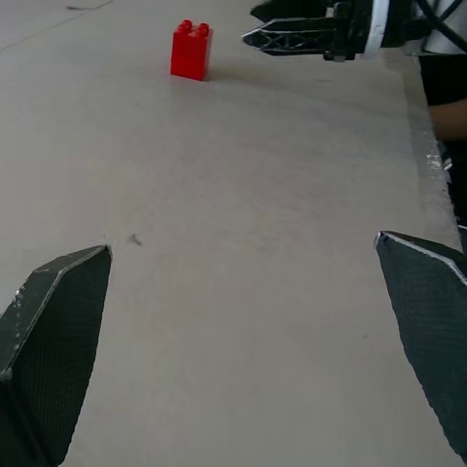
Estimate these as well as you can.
Let me know whether the red cube exceeds 0.014 metres in width. Write 1 for yes and 0 for no.
1

Compute the depth of the red cube in camera coordinates. In meters, please. Just the number.
0.340

From end to end, how long is the red cube? In meters, please. Just the number.
0.048

